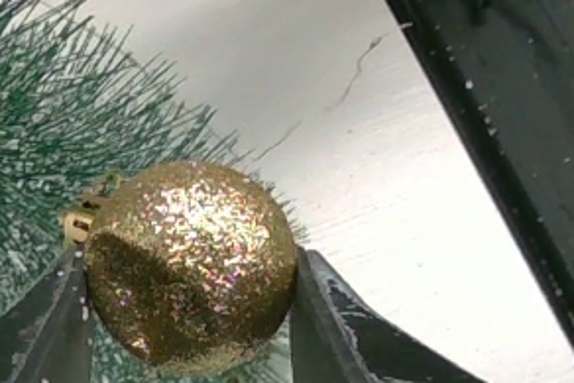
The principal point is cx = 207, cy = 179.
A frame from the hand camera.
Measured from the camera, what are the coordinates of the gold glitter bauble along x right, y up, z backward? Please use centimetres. (-0.3, -1.2, -12.8)
